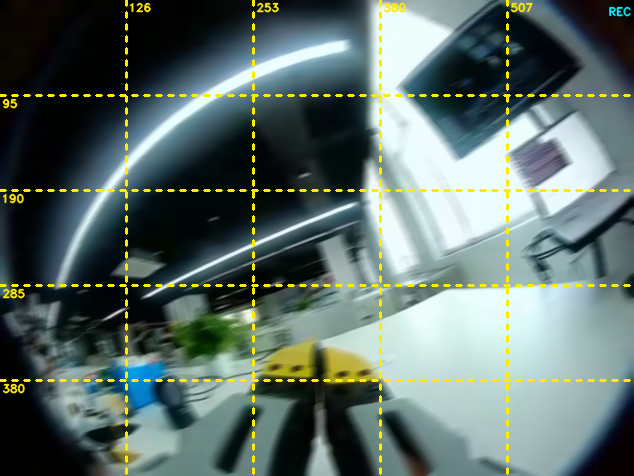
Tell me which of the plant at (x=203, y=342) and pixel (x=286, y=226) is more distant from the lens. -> pixel (x=286, y=226)
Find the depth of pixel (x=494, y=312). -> 0.40 metres
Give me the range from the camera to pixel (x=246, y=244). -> 4.11 metres
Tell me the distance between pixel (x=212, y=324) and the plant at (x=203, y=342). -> 0.10 metres
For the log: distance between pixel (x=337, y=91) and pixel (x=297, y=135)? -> 0.71 metres
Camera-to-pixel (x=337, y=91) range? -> 1.84 metres
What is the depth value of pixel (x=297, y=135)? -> 2.25 metres
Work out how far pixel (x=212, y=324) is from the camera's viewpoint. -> 0.78 metres
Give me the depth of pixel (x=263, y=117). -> 1.85 metres
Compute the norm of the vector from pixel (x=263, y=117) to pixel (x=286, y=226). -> 2.45 metres
